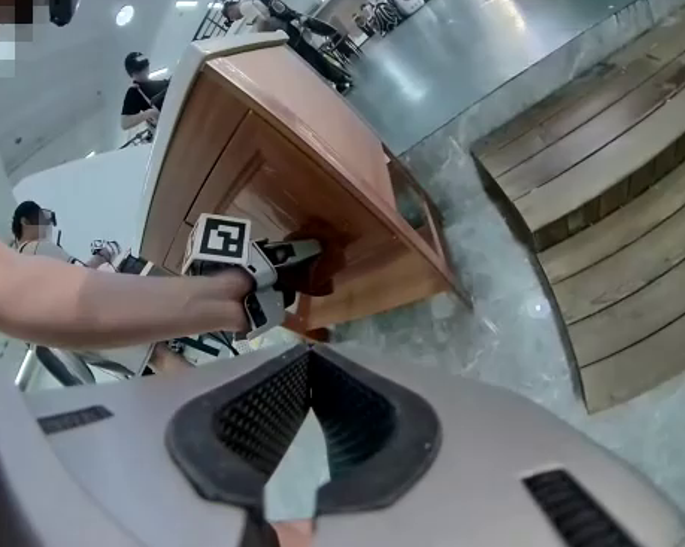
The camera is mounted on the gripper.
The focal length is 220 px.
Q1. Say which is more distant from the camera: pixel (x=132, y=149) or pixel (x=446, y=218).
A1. pixel (x=132, y=149)

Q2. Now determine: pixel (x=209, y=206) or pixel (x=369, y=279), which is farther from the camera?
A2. pixel (x=369, y=279)

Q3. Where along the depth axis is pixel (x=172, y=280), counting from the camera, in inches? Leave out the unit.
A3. 8.2

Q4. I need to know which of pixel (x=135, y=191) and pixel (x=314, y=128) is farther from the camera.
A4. pixel (x=135, y=191)

